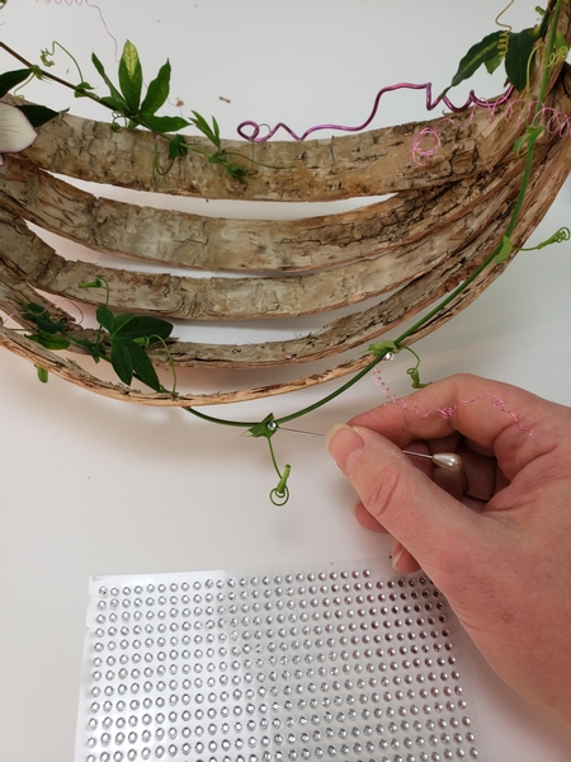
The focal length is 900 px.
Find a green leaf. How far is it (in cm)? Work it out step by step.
Location: (131, 76)
Opposite edges: (128, 40), (133, 112)
Size in pixels = sqrt((133 - 128)^2 + (112 - 40)^2) = 72 px
Real size ≈ 3.1 cm
Depth = focal length * real size / size in pixels = 900 * 3.1 / 72 = 38.8 cm
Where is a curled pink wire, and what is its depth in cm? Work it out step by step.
Location: (372, 116)
Opposite edges: (240, 136), (511, 88)
Size in pixels = sqrt((511 - 240)^2 + (136 - 88)^2) = 275 px
Real size ≈ 13.1 cm
Depth = focal length * real size / size in pixels = 900 * 13.1 / 275 = 42.9 cm
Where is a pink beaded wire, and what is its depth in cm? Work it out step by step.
Location: (446, 410)
Opposite edges: (377, 386), (532, 428)
Size in pixels = sqrt((532 - 377)^2 + (428 - 386)^2) = 161 px
Real size ≈ 7.0 cm
Depth = focal length * real size / size in pixels = 900 * 7.0 / 161 = 39.1 cm
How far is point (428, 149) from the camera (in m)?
0.405
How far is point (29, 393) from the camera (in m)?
0.452
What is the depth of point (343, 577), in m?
0.422
